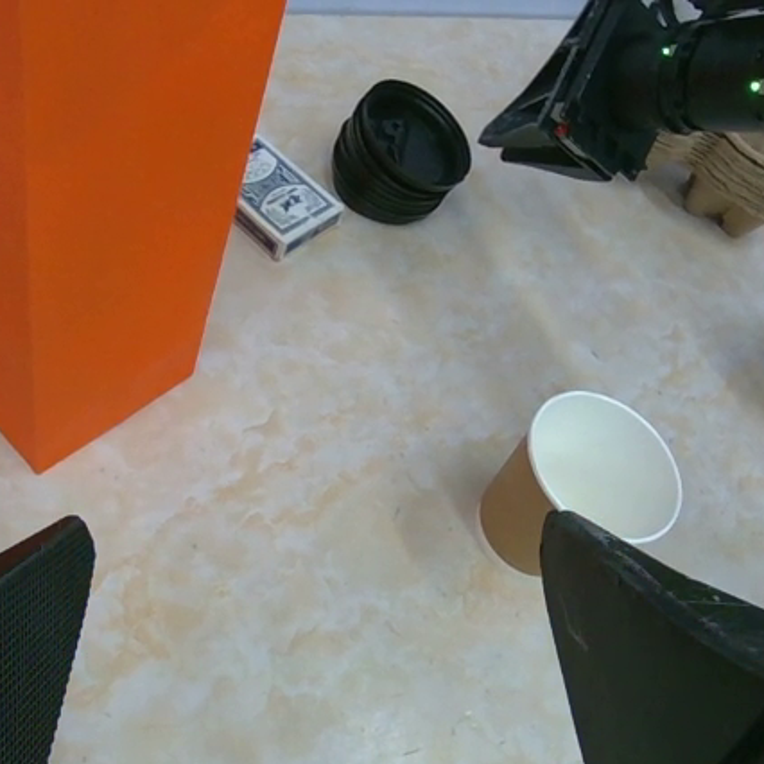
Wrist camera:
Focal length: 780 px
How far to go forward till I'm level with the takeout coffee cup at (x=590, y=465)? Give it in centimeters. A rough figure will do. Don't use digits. Nineteen centimetres
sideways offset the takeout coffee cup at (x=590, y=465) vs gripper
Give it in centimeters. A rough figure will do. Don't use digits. Right: sixteen centimetres
